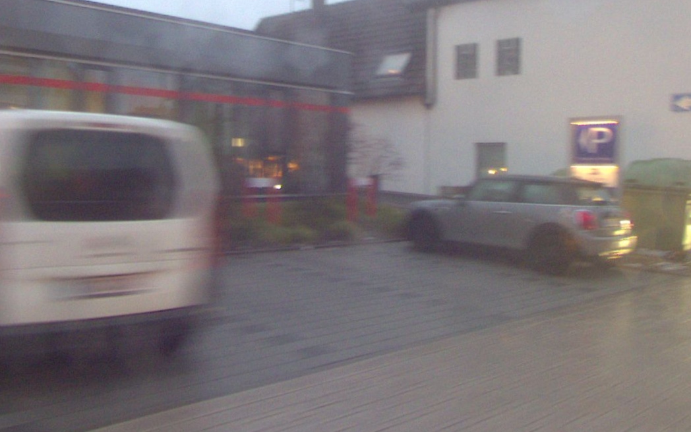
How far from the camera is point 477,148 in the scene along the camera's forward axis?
19.1m

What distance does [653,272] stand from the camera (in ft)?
35.2

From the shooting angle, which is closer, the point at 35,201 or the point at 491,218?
the point at 35,201

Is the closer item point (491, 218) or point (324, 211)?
point (491, 218)

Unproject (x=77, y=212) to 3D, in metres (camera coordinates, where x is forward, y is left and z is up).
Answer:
(4.01, 1.70, 0.02)

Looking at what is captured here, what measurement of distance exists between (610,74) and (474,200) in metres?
7.87

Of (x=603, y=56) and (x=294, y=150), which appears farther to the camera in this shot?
(x=603, y=56)

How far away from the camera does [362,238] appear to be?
1252 cm

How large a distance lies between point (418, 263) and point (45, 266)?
6.87 m

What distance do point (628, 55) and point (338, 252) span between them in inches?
394

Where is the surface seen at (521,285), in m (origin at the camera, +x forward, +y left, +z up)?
(8.68, -2.24, -0.86)

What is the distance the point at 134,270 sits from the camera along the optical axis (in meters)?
4.30

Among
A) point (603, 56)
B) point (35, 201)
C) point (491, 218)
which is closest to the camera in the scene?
point (35, 201)

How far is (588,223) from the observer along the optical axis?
386 inches

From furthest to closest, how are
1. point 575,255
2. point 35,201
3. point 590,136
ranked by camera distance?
point 590,136 > point 575,255 > point 35,201

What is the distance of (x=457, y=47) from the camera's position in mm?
19265

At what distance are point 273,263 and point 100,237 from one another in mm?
5306

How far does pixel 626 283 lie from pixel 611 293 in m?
0.77

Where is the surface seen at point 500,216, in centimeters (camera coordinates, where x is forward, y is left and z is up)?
(1065, -243, 0)

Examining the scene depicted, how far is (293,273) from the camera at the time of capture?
28.6ft

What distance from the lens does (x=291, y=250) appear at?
35.7ft

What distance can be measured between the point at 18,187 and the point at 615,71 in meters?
15.8

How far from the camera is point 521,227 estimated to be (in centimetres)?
1035
